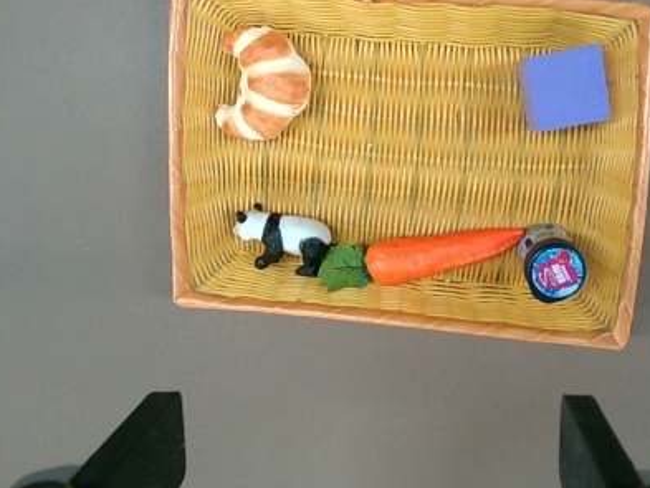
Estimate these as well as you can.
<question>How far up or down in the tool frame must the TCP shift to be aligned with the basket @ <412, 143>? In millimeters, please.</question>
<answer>It's 68 millimeters up in the gripper's frame.</answer>
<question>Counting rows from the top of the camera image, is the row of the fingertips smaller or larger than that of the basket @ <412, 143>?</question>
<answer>The row number is larger for the fingertips.</answer>
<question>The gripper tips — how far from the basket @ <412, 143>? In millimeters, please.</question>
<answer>About 433 millimeters from the basket @ <412, 143>.</answer>
